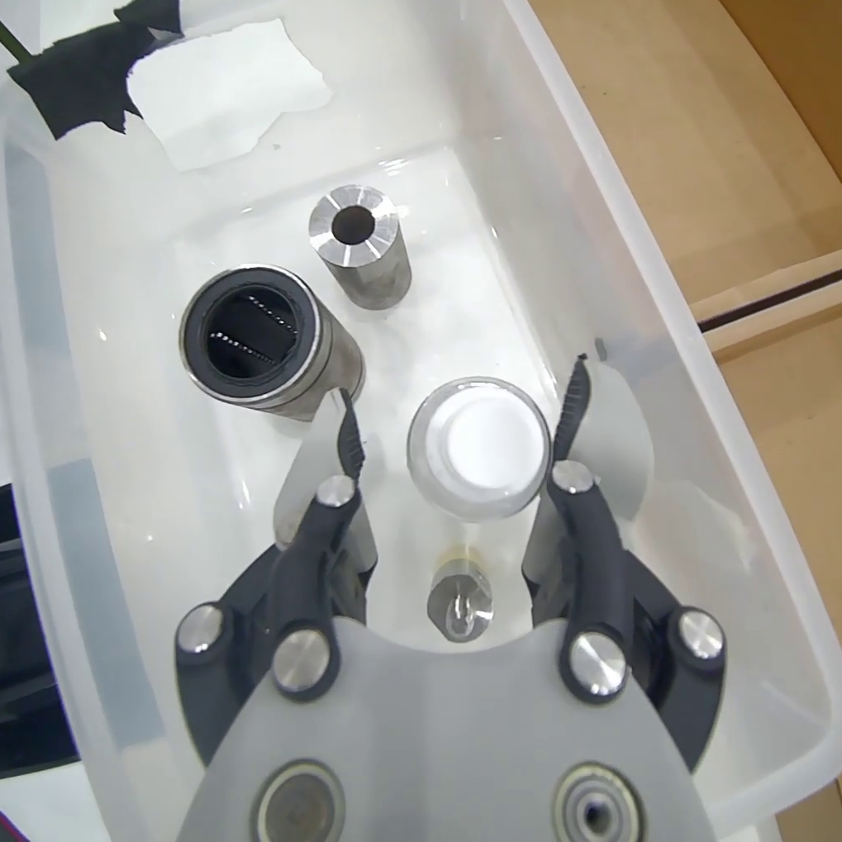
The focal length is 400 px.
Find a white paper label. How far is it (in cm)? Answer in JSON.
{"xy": [223, 111], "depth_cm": 16.4}
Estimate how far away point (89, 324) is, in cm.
16.3
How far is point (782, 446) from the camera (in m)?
0.195
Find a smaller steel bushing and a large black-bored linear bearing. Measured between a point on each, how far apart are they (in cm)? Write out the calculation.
Smaller steel bushing: at (360, 240), depth ≈ 16.8 cm
Large black-bored linear bearing: at (260, 340), depth ≈ 17.2 cm
Difference across the image ≈ 6.1 cm
Depth difference = 17.2 - 16.8 = 0.4 cm
Straight-line distance = √(difference across the image² + depth difference²) = √(6.1² + 0.4²) = 6.1 cm
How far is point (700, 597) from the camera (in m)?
0.144
